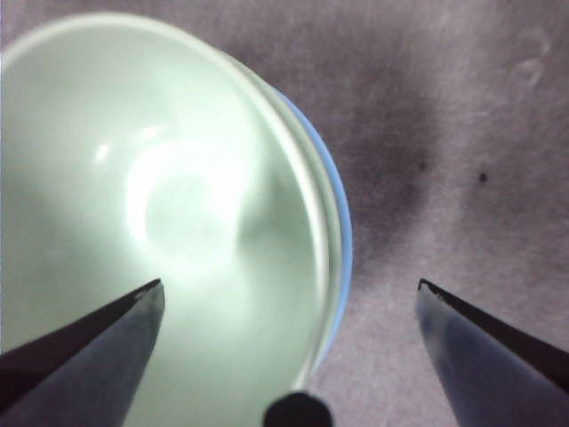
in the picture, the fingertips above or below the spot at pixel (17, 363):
Above
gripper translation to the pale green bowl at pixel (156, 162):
Left by 62 mm / up by 27 mm / forward by 66 mm
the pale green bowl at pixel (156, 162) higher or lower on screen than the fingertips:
Higher
